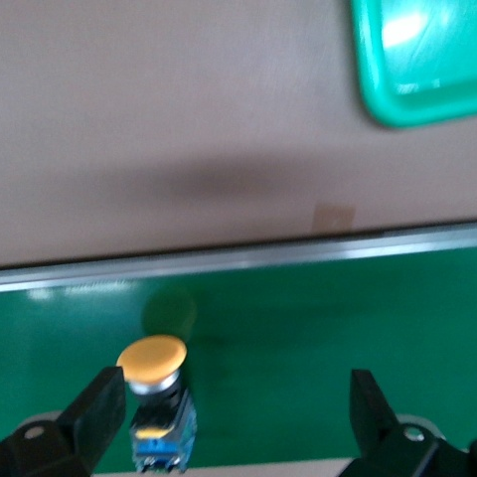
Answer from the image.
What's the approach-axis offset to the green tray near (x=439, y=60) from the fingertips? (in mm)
It's 99 millimetres.
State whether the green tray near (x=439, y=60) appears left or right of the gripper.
Right, as far as I can tell.
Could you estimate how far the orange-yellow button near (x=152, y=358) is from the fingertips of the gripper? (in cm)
I'd put it at 8.0 centimetres.
